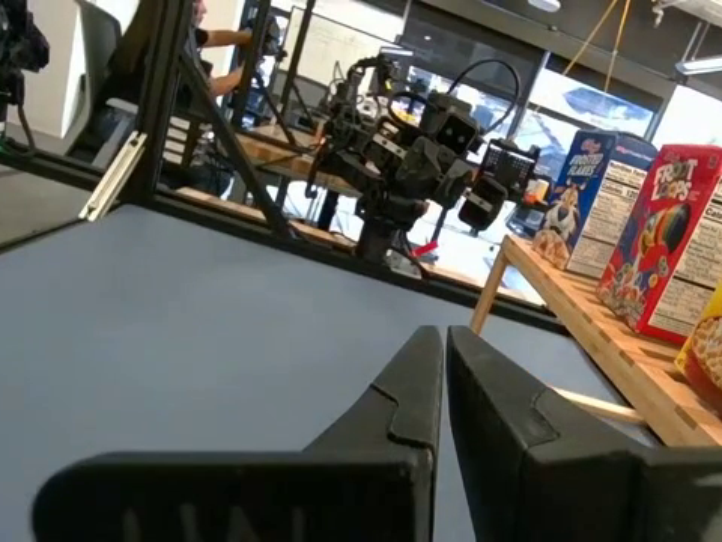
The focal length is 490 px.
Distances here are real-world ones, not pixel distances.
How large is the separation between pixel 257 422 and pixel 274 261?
33.4 centimetres

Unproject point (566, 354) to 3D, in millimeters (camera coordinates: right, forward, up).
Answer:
(298, 683, -121)

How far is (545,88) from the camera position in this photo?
375.8 cm

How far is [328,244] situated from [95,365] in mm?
449

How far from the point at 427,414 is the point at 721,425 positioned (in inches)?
7.87

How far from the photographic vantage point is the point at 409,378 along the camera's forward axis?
0.078 metres

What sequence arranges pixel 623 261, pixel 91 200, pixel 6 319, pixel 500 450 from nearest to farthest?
pixel 500 450
pixel 623 261
pixel 6 319
pixel 91 200

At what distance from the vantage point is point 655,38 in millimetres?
3648

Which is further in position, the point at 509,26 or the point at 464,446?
the point at 509,26

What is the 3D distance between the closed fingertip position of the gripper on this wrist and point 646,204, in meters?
0.286

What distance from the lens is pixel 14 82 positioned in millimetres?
743

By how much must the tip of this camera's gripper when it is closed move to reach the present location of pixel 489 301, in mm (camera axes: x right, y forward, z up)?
(122, 420, -16)

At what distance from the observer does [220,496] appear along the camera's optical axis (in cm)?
3.6

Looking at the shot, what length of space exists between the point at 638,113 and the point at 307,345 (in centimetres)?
425.7

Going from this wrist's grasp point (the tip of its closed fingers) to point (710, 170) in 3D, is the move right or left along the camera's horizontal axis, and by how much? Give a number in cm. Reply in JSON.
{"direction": "right", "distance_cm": 18.2}

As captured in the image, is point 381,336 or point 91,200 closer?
point 381,336

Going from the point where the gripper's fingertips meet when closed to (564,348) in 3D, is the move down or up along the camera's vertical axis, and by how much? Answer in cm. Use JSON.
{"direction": "down", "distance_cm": 9.9}

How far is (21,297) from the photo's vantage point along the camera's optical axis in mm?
422

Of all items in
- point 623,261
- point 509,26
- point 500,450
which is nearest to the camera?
point 500,450

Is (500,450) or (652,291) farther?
(652,291)

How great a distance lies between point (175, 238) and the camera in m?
0.643

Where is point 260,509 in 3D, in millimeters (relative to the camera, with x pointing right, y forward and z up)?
(-7, 36, -17)

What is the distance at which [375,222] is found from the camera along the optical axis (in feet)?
2.460

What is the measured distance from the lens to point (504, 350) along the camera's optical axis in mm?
629

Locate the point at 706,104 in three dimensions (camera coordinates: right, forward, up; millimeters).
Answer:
(2870, 3769, 1385)

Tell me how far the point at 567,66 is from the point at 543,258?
3882 millimetres

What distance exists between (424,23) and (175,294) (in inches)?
145.92
